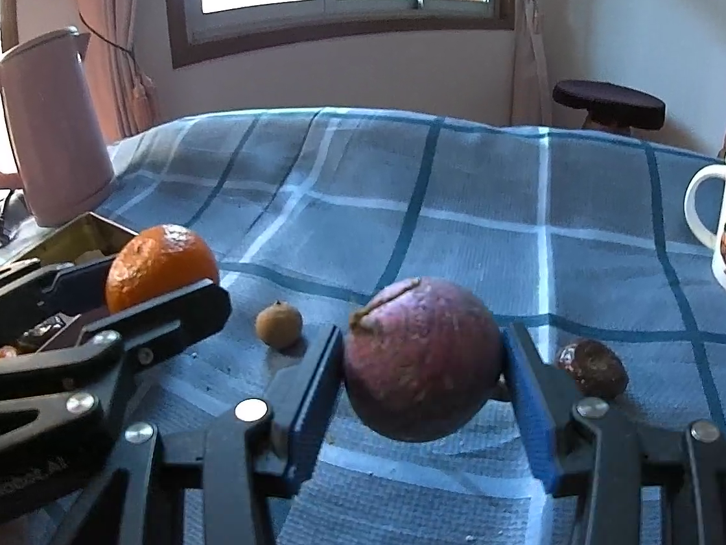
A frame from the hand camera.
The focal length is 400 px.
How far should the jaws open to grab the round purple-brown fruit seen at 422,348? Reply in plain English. Approximately 4.3 centimetres.
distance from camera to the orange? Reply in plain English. Around 11.3 centimetres.
